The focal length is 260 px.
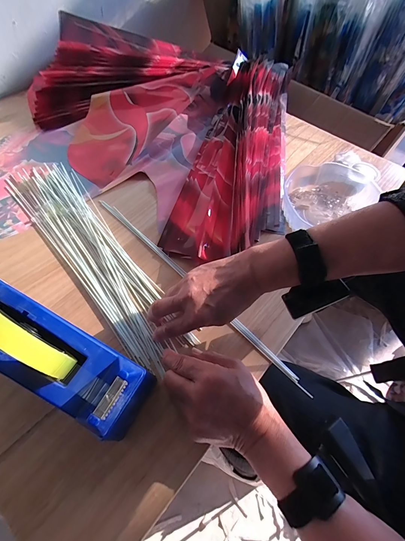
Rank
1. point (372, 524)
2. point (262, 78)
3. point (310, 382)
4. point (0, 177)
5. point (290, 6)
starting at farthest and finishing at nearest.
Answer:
point (290, 6) > point (262, 78) > point (0, 177) > point (310, 382) > point (372, 524)

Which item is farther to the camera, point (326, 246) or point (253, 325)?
point (253, 325)

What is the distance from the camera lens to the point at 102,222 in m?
0.421

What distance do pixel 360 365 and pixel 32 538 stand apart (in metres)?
0.885

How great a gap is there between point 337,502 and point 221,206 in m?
0.383

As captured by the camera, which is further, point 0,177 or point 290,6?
point 290,6

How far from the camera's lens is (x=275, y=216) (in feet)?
1.420

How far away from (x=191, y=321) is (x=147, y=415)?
11.7 cm

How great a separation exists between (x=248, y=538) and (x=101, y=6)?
131.9cm

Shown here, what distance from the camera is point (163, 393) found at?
300 millimetres

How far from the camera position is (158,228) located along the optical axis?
1.398 feet

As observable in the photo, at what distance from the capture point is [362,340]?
876 mm

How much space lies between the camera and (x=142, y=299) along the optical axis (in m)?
0.361

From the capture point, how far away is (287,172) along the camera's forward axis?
50.3cm

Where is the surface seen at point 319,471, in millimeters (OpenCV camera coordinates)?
(106, 182, 237)

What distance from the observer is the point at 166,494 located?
25.8 centimetres

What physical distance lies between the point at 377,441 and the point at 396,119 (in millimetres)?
783

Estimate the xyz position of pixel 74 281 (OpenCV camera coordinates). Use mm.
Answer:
(-181, 15, 372)

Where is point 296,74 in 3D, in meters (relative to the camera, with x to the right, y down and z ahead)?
(0.297, -0.617, 0.826)

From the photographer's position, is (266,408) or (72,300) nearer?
(266,408)

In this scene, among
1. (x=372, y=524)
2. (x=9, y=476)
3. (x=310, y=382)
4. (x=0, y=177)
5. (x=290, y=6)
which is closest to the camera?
(x=372, y=524)

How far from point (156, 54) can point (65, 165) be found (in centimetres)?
39.8

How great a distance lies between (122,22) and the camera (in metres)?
0.693
